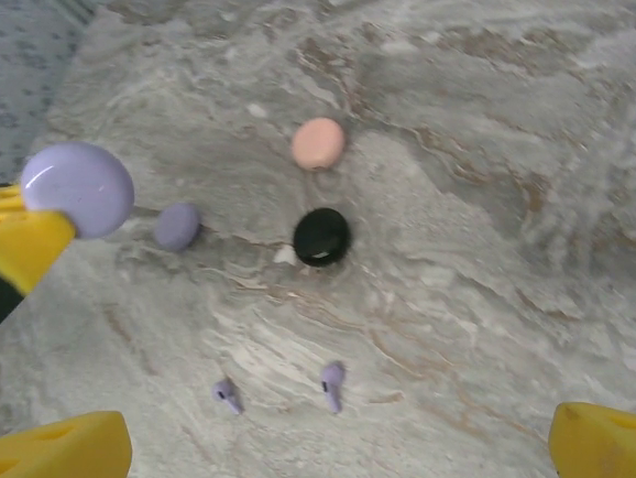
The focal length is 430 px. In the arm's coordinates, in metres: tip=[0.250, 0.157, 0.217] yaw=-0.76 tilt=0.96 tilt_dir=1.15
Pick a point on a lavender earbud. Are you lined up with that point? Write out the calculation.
Lavender earbud: at (335, 373)
Spot straight below the gripper: (481, 446)
Offset right in the image ≈ -0.094 m
Offset up in the image ≈ 0.050 m
Image right, in the arm's axes = (cos(yaw), sin(yaw)) = (cos(-0.76), sin(-0.76)) = (0.725, -0.689)
Image up, in the arm's axes = (-sin(yaw), cos(yaw)) = (0.689, 0.725)
Move = offset right * image right + offset up * image up = -0.094 * (0.725, -0.689) + 0.050 * (0.689, 0.725) = (-0.034, 0.101) m
New position = tip + move = (0.250, 0.157) + (-0.034, 0.101) = (0.216, 0.258) m
Distance to move = sqrt((-0.034)^2 + 0.101^2) = 0.107 m
Lined up (within 0.02 m)? 0.107 >= 0.02, so no
